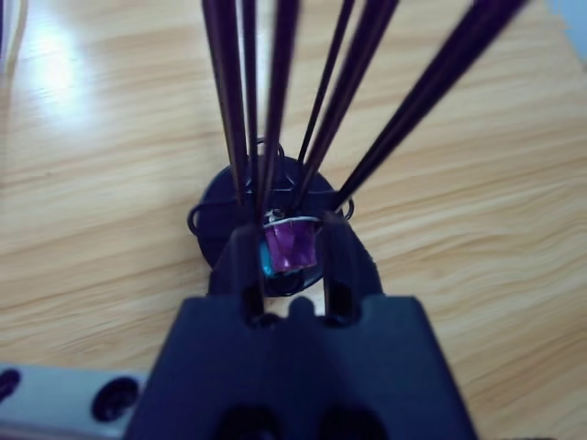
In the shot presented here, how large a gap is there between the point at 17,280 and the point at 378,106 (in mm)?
317

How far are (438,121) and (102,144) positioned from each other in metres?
0.294

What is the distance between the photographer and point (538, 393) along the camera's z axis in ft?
0.693

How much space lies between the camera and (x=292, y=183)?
21.1cm

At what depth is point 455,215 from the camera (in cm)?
23.8

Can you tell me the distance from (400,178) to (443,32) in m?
0.184

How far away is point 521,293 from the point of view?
0.229 meters

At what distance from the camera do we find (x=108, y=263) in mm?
194

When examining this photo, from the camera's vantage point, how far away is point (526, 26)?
0.308 meters

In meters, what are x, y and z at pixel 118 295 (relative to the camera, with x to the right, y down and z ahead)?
(-0.128, 0.044, 0.190)

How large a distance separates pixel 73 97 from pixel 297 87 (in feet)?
0.613

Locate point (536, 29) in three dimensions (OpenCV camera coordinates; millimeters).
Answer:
(280, -243, 309)

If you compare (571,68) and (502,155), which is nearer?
(502,155)

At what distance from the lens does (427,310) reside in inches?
8.49

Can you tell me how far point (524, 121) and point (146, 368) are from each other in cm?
40.0

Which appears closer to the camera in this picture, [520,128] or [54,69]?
[54,69]

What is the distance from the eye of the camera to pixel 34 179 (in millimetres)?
200

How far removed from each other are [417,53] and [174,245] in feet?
0.970

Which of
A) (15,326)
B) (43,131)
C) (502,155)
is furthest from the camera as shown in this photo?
(502,155)

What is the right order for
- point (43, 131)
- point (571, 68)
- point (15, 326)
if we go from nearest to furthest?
point (15, 326), point (43, 131), point (571, 68)

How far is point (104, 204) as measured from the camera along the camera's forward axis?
203mm

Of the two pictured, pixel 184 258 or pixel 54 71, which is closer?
pixel 184 258

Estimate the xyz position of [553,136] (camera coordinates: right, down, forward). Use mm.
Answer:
(260, -100, 274)
